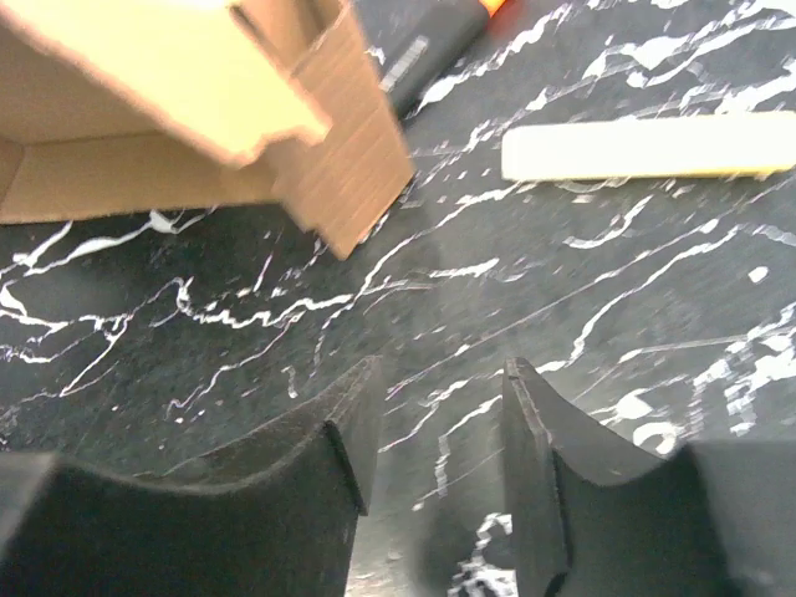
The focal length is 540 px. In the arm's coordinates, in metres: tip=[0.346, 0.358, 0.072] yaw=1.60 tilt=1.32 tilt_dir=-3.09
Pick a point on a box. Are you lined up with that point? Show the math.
Box: pixel (74, 117)
Going straight down, the gripper lands at: (462, 415)
Gap right in the image: about -0.169 m
Gap up in the image: about 0.132 m
Image right, in the arm's axes = (cos(yaw), sin(yaw)) = (cos(1.60), sin(1.60)) = (-0.029, 1.000)
Image up, in the arm's axes = (-sin(yaw), cos(yaw)) = (-1.000, -0.029)
Move = gap right * image right + gap up * image up = -0.169 * (-0.029, 1.000) + 0.132 * (-1.000, -0.029) = (-0.127, -0.173) m
New position = tip + move = (0.346, 0.358) + (-0.127, -0.173) = (0.219, 0.185) m
Length of the move = sqrt((-0.127)^2 + (-0.173)^2) = 0.215 m
Lined up (within 0.02 m)? 0.215 >= 0.02, so no
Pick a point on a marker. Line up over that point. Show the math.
Marker: pixel (450, 25)
Going straight down, the gripper lands at: (462, 415)
Gap right in the image: about -0.001 m
Gap up in the image: about 0.182 m
Image right, in the arm's axes = (cos(yaw), sin(yaw)) = (cos(1.60), sin(1.60)) = (-0.029, 1.000)
Image up, in the arm's axes = (-sin(yaw), cos(yaw)) = (-1.000, -0.029)
Move = gap right * image right + gap up * image up = -0.001 * (-0.029, 1.000) + 0.182 * (-1.000, -0.029) = (-0.182, -0.006) m
New position = tip + move = (0.346, 0.358) + (-0.182, -0.006) = (0.164, 0.352) m
Length of the move = sqrt((-0.182)^2 + (-0.006)^2) = 0.182 m
Lined up before the move (within 0.02 m)? 0.182 >= 0.02, so no
